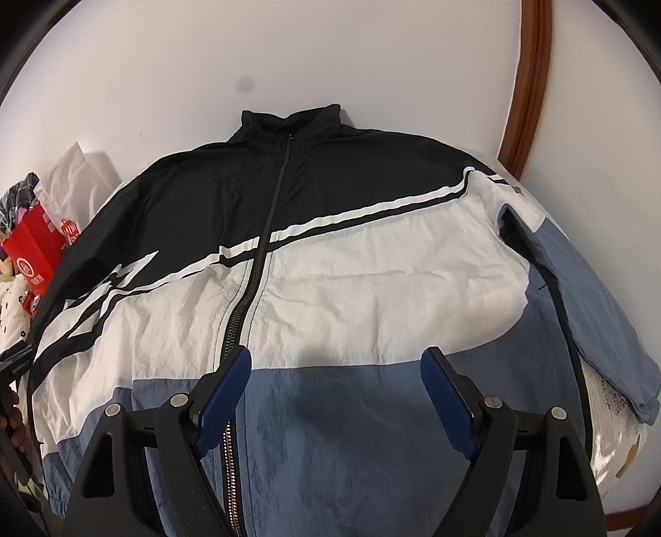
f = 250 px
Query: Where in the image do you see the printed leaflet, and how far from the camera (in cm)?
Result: No printed leaflet in view, so I can't say.
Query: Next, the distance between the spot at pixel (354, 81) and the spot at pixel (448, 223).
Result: Around 38.0 cm
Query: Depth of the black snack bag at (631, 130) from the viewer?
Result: No black snack bag in view, so I can't say.
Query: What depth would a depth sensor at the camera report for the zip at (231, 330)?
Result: Around 18.1 cm
